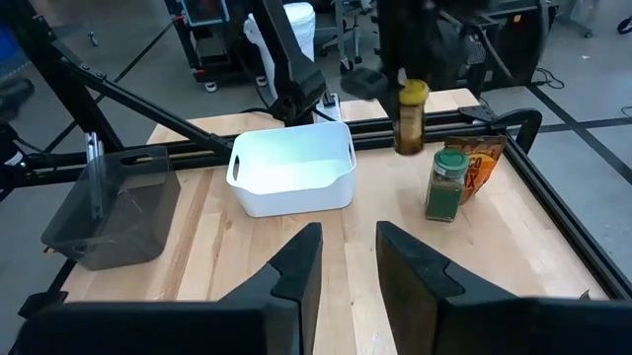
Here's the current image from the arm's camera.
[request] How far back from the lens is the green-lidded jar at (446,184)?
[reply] 42.6 cm
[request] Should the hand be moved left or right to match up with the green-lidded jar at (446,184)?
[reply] right
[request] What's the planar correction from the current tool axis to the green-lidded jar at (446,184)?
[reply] right by 16.2 cm / down by 10.2 cm
